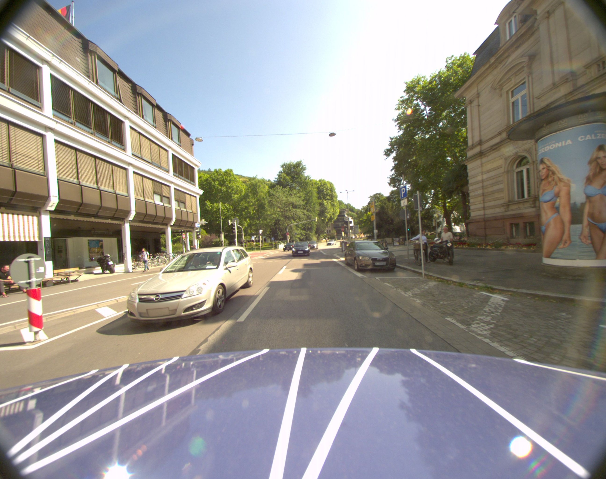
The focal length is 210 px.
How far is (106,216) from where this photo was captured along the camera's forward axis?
1322 centimetres

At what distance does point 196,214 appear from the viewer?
23952 millimetres

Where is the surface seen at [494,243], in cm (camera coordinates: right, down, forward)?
(1228, 12, 1374)

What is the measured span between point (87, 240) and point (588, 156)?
25.4 m

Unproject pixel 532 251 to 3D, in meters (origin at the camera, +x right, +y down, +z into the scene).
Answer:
(11.33, 0.47, 10.57)

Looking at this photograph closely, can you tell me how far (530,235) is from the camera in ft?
40.4

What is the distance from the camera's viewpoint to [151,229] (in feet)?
68.6

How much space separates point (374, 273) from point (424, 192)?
2882cm

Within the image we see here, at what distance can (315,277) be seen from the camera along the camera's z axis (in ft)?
30.2

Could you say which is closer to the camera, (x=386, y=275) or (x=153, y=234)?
(x=386, y=275)

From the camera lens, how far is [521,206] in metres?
12.5

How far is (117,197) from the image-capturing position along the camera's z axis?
45.4 ft

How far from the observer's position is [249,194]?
74.2m

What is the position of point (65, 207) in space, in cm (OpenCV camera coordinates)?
(-1227, -179, 1095)

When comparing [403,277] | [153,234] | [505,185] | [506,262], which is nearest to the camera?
[403,277]

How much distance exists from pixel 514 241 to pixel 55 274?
25393 mm

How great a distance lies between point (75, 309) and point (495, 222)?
70.6 ft

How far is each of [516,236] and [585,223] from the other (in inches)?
393

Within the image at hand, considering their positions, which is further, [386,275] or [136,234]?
[136,234]

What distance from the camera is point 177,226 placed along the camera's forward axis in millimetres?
21493

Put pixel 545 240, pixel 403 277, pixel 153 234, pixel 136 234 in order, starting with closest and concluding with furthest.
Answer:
pixel 545 240, pixel 403 277, pixel 136 234, pixel 153 234

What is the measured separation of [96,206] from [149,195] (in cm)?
481

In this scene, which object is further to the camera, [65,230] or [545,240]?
[65,230]
